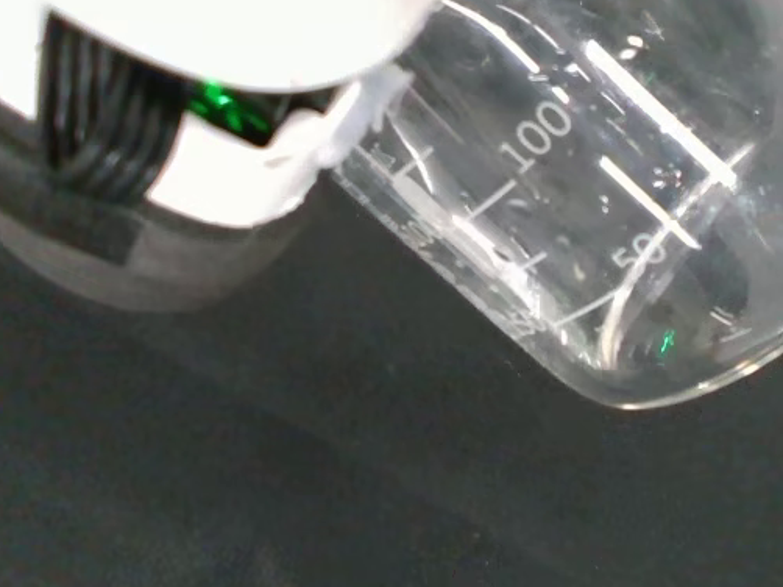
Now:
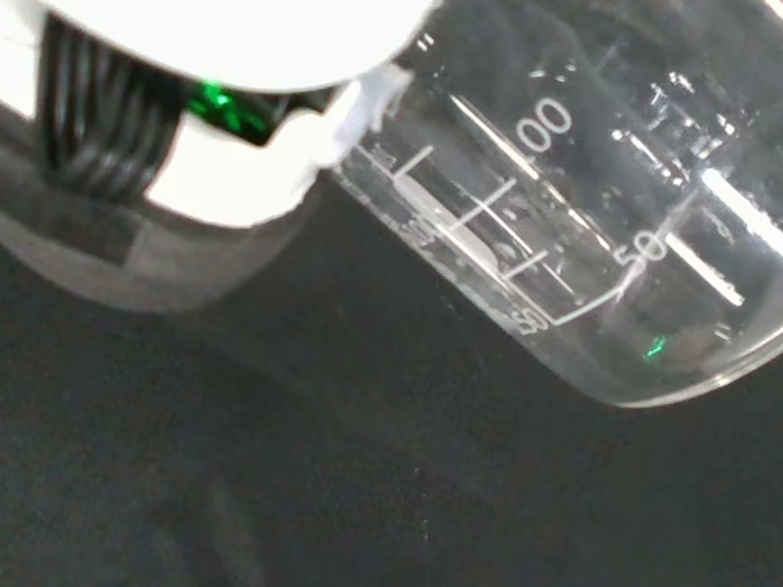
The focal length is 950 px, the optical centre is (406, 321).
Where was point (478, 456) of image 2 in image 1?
[544, 521]
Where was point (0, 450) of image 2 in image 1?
[47, 515]
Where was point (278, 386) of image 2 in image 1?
[327, 447]
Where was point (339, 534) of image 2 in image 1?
out of view
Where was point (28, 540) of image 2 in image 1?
out of view
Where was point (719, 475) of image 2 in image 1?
out of view
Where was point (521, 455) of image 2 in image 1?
[593, 520]
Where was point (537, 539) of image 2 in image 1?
out of view
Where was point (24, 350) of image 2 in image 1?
[72, 414]
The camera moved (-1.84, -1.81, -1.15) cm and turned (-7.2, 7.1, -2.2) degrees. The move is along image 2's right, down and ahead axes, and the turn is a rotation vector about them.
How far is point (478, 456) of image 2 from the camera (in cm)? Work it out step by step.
Same point in image 1: (544, 521)
Lens distortion: small
Without the rotation = (544, 521) rotated by (7.2, -7.1, 2.2) degrees = (418, 400)
Shift in x = 418 − 478 = -60 px
Pixels from centre = 418 − 406 = 12 px
Depth = (focal length × move right − pixels from centre × move ahead) / shift = (950 × (-1.84) − 12 × (-1.15)) / (-60) = (-1748 − (-13.8)) / (-60) = -1734.2 / (-60) = 28.9 cm
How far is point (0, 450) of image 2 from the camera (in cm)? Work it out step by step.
Same point in image 1: (47, 515)
Lens distortion: small
Without the rotation = (47, 515) rotated by (7.2, -7.1, 2.2) degrees = (-93, 384)
Shift in x = -93 − 0 = -93 px
Pixels from centre = -93 − 406 = -499 px
Depth = (focal length × move right − pixels from centre × move ahead) / shift = (950 × (-1.84) − (-499) × (-1.15)) / (-93) = (-1748 − 573.85) / (-93) = -2321.85 / (-93) = 25.0 cm
